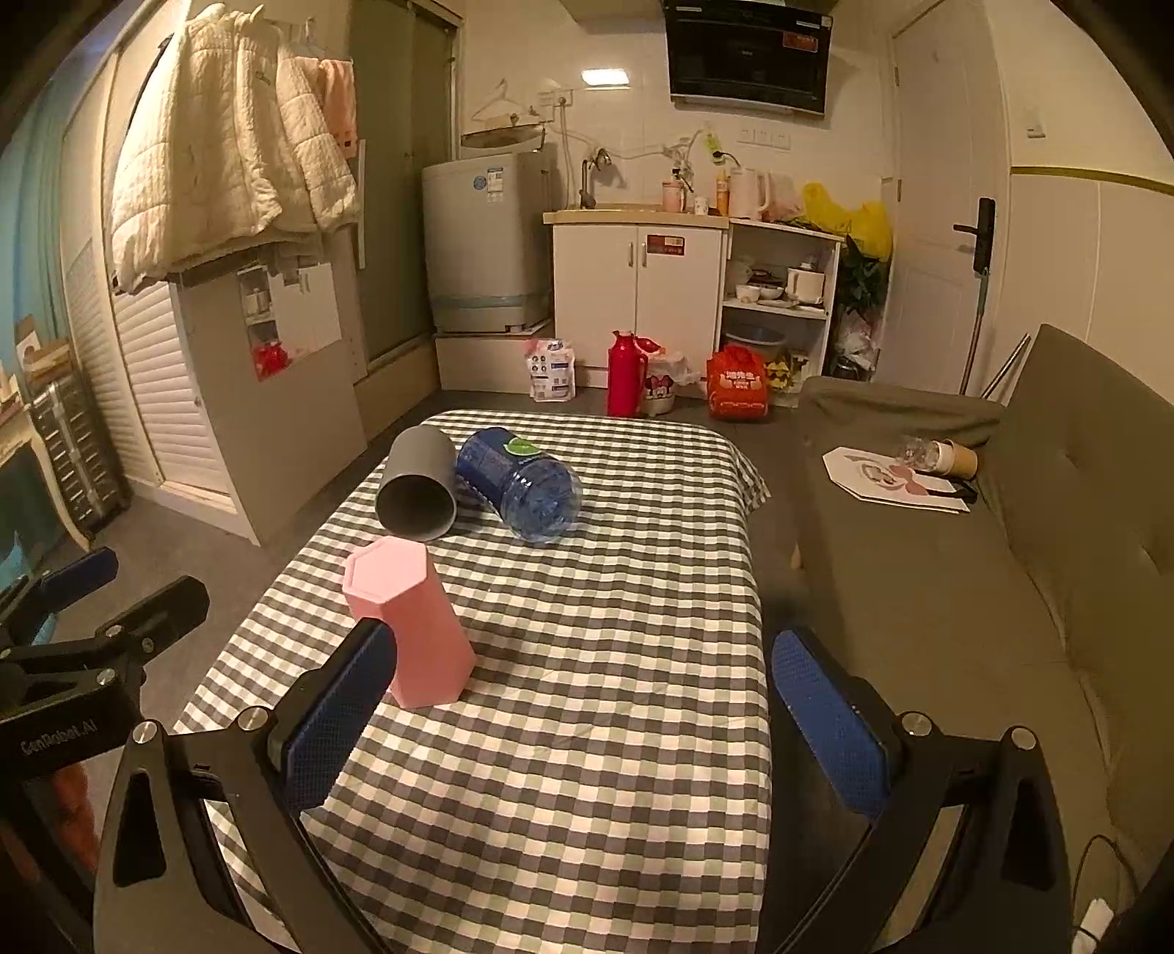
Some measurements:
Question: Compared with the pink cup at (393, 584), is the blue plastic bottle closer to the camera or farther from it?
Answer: farther

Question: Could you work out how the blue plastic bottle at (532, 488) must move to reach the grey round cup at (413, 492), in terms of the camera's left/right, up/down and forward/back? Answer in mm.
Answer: 127 left, 3 down, 66 forward

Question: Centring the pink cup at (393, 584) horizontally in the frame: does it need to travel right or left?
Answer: right

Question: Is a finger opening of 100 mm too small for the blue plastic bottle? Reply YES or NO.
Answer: NO.

